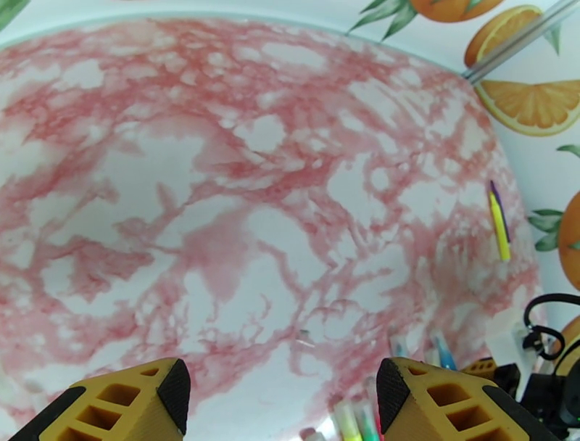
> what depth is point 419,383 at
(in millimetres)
69 mm
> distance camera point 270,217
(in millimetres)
251 mm
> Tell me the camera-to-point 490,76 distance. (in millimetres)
564 mm
